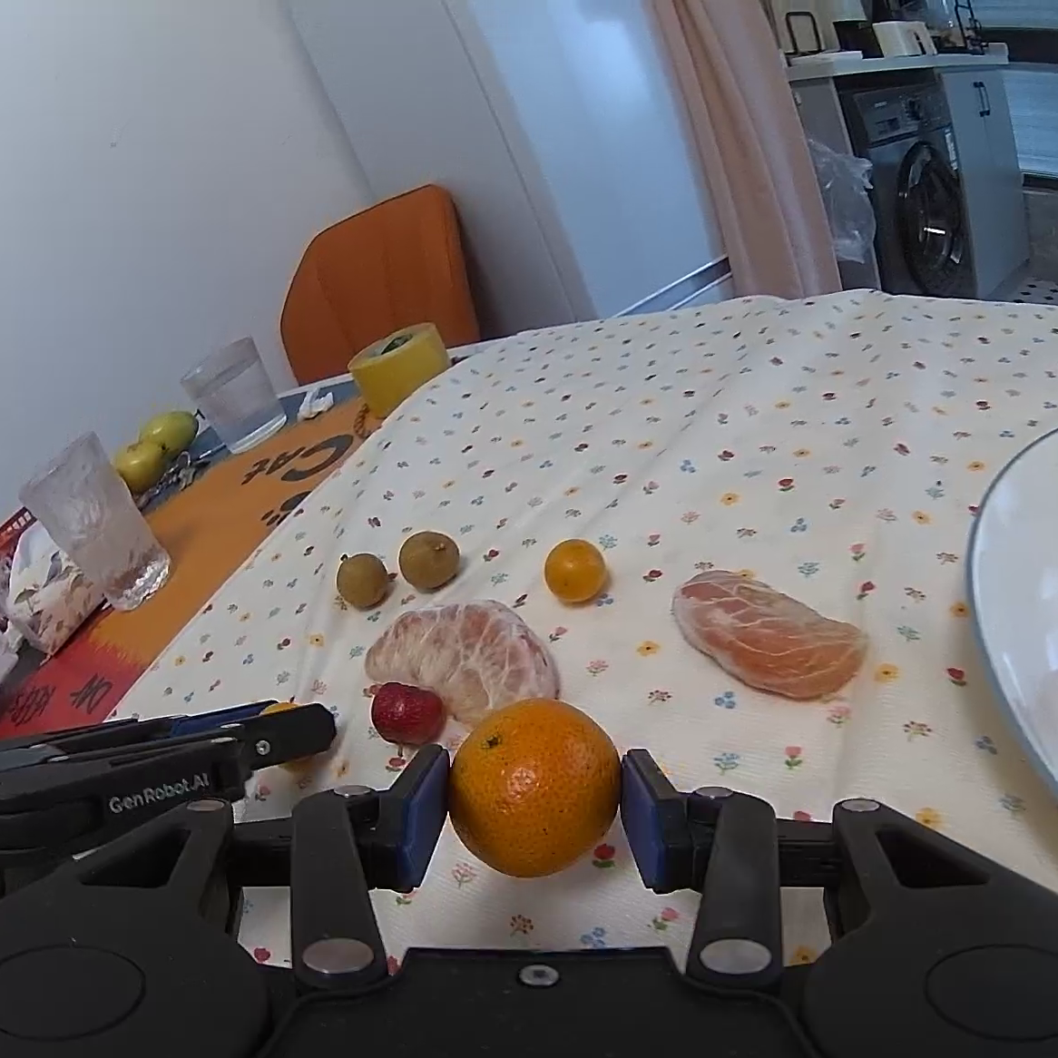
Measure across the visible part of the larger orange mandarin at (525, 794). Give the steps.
Real size: about 3.5 cm
Opposite edges: (470, 850), (597, 724)
Size in pixels = sqrt((597 - 470)^2 + (850 - 724)^2) = 179 px
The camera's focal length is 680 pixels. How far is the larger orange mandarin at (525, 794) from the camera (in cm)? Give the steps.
Depth = focal length * real size / size in pixels = 680 * 3.5 / 179 = 13.3 cm
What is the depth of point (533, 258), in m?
0.938
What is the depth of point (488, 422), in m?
0.433
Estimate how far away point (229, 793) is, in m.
0.179
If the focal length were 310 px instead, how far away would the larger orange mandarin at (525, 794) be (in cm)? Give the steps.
Depth = focal length * real size / size in pixels = 310 * 3.5 / 179 = 6.1 cm
